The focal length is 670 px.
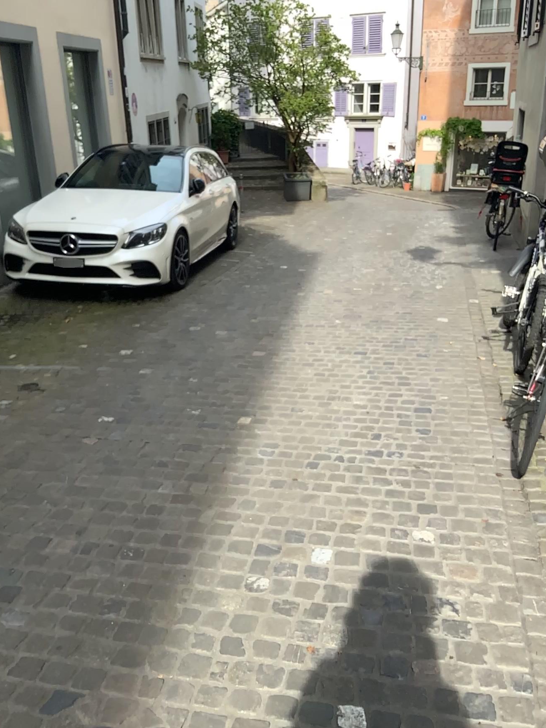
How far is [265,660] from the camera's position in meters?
2.08

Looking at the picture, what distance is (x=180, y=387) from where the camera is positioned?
428 cm

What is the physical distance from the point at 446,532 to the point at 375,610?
580 mm

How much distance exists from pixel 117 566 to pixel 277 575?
60 centimetres

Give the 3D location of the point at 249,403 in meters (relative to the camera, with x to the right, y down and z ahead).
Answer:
(-0.14, 0.24, 4.02)

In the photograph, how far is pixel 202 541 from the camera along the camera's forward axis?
2680mm

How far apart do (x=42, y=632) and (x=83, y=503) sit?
31.9 inches

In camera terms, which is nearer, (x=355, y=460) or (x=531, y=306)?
(x=355, y=460)

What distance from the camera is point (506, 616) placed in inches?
88.7

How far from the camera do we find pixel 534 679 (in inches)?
79.0

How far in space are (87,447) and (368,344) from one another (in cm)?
227

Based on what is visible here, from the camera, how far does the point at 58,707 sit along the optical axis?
6.29 feet

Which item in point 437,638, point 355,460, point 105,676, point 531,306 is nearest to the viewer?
point 105,676

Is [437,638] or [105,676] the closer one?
[105,676]

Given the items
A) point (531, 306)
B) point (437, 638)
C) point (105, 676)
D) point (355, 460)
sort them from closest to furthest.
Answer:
1. point (105, 676)
2. point (437, 638)
3. point (355, 460)
4. point (531, 306)

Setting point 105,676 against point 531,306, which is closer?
point 105,676

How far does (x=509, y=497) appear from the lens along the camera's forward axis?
117 inches

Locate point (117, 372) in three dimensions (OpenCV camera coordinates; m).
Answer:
(-1.05, 0.06, 4.57)

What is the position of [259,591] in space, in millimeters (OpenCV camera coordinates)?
(-49, 800, 2387)

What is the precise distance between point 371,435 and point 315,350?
1.37m

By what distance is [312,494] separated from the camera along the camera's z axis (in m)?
3.02

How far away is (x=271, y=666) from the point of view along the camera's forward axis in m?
2.06

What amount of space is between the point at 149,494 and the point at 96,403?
120 cm
